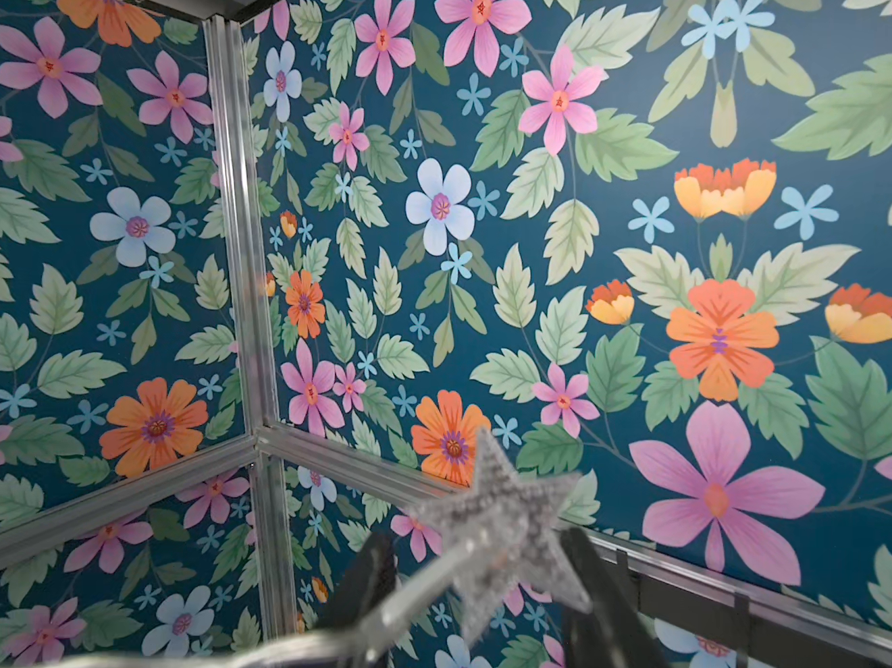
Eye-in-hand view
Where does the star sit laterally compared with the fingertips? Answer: right 0.4 inches
